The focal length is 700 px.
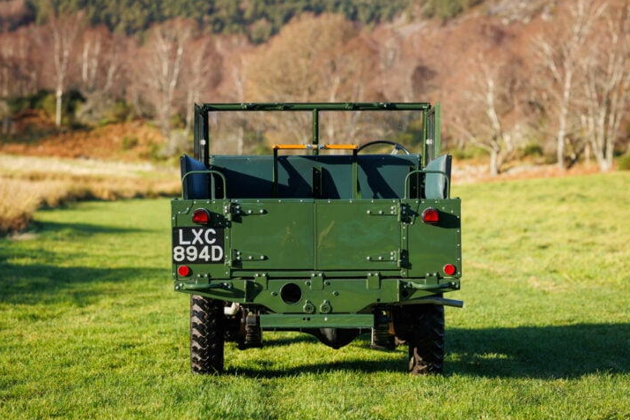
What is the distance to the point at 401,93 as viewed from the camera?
68843 mm

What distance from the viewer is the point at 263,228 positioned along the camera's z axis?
594 centimetres

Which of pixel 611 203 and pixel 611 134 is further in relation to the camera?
pixel 611 134

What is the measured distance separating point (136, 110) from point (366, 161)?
71772 mm

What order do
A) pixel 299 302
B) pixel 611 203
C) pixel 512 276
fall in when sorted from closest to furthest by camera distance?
1. pixel 299 302
2. pixel 512 276
3. pixel 611 203

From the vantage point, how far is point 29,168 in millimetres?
51242

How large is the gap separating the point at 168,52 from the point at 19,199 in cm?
5496

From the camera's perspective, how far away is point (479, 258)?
18696mm

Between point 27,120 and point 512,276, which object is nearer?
point 512,276

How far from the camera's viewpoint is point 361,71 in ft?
182

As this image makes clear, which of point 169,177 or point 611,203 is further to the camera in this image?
point 169,177

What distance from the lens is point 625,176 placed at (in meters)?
33.5

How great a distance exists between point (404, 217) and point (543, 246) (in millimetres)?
14734

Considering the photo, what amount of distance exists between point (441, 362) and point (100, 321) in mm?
5576

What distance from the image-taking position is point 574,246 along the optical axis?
1870 cm

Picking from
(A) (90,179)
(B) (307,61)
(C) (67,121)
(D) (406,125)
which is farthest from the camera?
(C) (67,121)

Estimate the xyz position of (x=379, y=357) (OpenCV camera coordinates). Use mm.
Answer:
(699, 1604, 7620)

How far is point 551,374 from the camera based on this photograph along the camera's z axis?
691 cm

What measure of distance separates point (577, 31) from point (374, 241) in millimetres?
45640

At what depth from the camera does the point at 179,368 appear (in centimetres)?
687

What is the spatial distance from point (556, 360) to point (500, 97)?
48724 mm

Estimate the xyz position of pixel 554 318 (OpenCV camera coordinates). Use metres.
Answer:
(3.66, 1.66, 10.70)

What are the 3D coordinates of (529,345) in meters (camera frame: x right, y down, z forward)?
(2.58, 1.63, 8.46)
